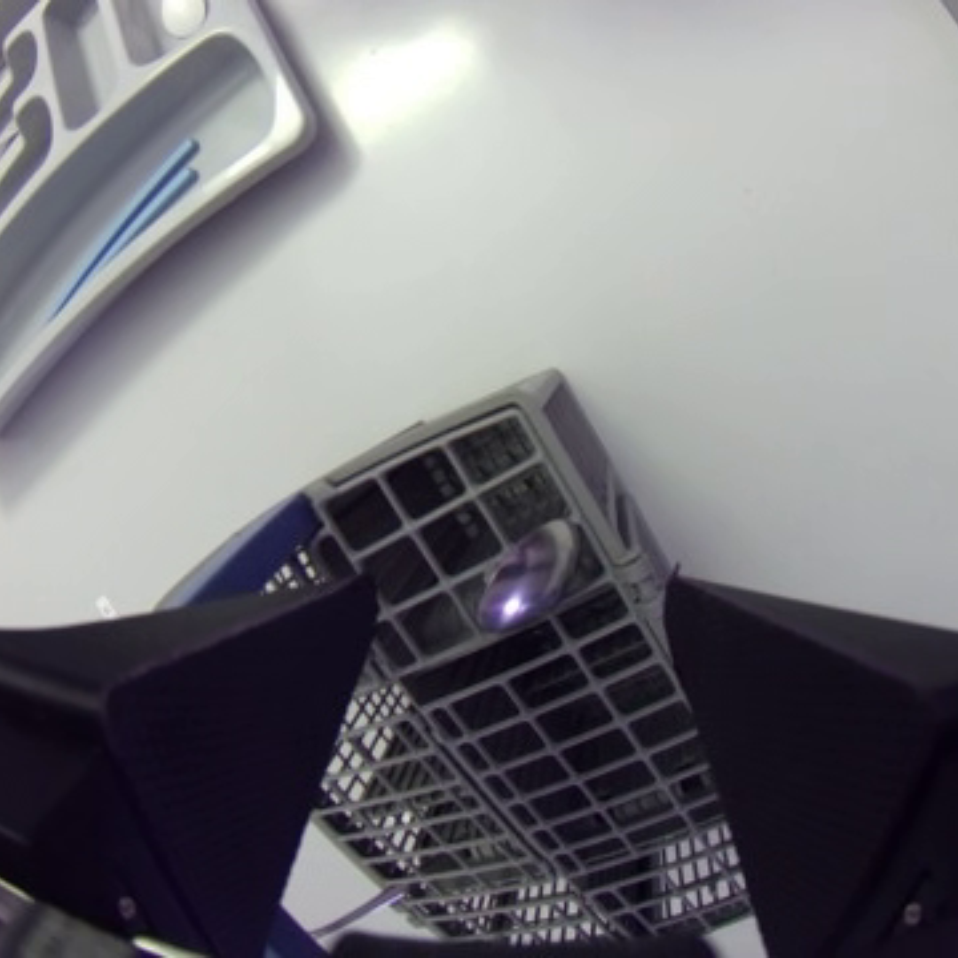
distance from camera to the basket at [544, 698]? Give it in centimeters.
16.0 cm or so.
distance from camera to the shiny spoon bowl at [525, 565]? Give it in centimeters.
13.5 cm or so.
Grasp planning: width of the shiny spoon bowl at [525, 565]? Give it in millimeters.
17 mm wide.
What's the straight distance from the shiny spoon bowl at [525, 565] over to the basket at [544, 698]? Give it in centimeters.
Somewhere around 5.2 cm.
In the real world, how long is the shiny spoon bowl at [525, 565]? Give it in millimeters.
Somewhere around 30 mm.
